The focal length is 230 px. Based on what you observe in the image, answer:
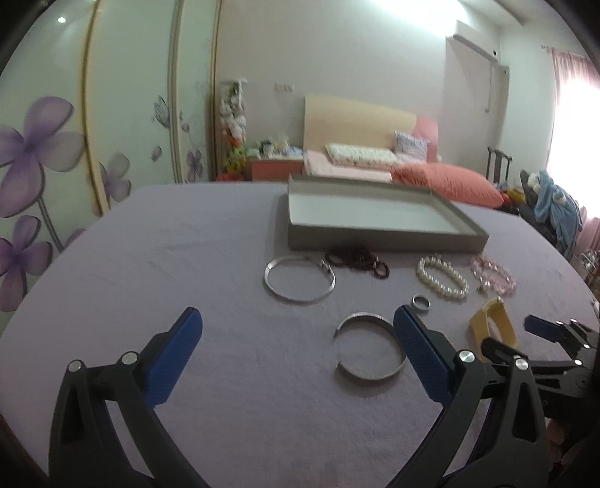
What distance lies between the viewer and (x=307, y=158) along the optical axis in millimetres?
1929

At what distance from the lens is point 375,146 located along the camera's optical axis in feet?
6.92

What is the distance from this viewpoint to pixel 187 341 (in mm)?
89

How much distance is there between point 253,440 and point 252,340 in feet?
0.27

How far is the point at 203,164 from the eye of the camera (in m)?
1.85

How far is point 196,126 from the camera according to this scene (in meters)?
1.56

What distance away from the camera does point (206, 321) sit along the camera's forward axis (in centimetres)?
18.4

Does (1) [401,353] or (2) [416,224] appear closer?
(1) [401,353]

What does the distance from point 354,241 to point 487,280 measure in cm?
21.1

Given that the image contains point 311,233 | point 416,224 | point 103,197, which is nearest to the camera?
point 311,233

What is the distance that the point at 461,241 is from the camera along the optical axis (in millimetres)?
284

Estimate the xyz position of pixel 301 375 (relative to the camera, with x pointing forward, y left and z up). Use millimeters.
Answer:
(150, -1, -96)

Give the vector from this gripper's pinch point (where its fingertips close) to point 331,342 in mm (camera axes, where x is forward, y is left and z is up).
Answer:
(45, -26, -45)

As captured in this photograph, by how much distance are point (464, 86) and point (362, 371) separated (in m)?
3.21

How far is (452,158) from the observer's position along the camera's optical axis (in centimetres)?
224.3

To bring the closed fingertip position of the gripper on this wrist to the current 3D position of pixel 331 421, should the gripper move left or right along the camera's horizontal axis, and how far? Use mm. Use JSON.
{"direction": "right", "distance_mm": 22}

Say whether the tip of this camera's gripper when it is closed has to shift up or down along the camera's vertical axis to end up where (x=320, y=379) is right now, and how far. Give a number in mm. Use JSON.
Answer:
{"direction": "down", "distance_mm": 63}

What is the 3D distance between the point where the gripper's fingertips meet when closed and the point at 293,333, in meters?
0.07

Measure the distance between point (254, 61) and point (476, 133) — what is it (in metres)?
2.75

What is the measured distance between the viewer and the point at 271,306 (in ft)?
0.68

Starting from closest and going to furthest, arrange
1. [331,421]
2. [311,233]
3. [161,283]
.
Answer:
1. [331,421]
2. [161,283]
3. [311,233]

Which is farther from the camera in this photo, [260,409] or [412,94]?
[412,94]

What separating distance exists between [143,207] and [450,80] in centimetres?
305.7

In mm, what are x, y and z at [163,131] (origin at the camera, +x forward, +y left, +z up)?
(1104, 828, 692)

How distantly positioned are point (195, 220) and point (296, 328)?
0.805ft

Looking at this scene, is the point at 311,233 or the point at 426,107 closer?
the point at 311,233

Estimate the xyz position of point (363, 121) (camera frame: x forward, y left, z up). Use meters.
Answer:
(1.977, -0.634, 1.221)
